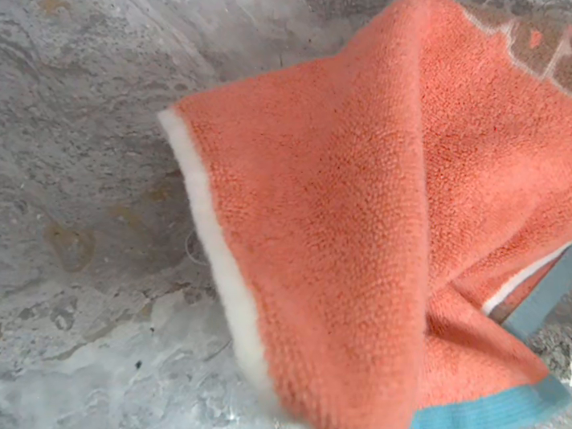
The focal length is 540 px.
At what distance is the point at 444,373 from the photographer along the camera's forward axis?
0.609 feet

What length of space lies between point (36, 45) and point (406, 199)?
132 millimetres

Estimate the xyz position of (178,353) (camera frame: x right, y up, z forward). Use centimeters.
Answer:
(-3.6, -4.5, 19.9)

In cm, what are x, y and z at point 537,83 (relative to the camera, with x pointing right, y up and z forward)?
(10.4, 5.0, 20.7)

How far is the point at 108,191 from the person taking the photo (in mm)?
193

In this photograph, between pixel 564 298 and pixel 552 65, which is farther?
pixel 564 298

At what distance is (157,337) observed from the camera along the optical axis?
19.7 cm

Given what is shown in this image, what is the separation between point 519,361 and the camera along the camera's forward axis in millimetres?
206

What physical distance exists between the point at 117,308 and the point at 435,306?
0.11 metres

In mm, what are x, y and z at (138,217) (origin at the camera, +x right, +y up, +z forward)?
(-49, 0, 196)

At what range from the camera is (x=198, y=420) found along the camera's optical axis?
0.659ft

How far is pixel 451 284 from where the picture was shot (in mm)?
210

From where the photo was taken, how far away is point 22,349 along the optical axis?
185 mm

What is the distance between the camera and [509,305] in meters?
0.24

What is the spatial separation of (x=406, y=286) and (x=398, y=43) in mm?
82

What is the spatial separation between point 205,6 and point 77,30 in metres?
0.04

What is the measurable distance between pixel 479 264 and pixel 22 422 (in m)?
0.17

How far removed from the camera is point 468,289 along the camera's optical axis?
0.22 m
